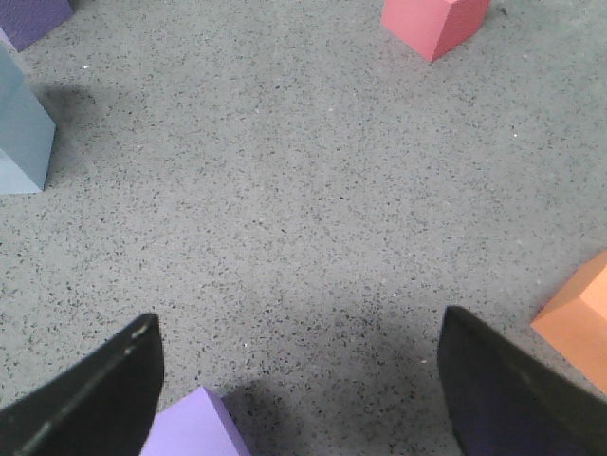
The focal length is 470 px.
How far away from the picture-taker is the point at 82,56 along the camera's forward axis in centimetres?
39.6

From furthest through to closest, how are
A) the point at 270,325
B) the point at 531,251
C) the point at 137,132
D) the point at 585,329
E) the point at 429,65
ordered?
1. the point at 429,65
2. the point at 137,132
3. the point at 531,251
4. the point at 270,325
5. the point at 585,329

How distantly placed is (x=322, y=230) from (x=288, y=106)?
112 millimetres

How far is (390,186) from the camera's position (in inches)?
13.55

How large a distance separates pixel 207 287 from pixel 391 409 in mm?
137

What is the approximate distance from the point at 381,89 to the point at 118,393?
1.121 ft

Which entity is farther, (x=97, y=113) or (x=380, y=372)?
(x=97, y=113)

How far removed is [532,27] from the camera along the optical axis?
0.42 meters

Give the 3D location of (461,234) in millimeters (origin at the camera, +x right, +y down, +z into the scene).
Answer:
(113, 12, 328)

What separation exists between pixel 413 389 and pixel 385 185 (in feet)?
0.46

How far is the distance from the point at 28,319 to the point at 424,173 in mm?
287

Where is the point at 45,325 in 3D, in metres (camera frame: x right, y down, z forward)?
(-0.161, 0.068, 0.296)

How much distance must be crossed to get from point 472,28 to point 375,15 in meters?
0.09

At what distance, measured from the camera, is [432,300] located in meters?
0.31

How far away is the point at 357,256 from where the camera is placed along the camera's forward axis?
1.048 feet

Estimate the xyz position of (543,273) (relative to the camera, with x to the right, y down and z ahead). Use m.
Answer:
(0.163, 0.038, 0.316)

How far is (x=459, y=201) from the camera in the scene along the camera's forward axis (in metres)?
0.34

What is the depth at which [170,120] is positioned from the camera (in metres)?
0.37

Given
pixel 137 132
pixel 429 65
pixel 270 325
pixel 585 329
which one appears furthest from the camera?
pixel 429 65

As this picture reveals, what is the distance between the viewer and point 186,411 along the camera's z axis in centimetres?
21.9

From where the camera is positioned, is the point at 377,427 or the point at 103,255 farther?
the point at 103,255

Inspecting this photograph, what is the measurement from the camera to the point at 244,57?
399 mm
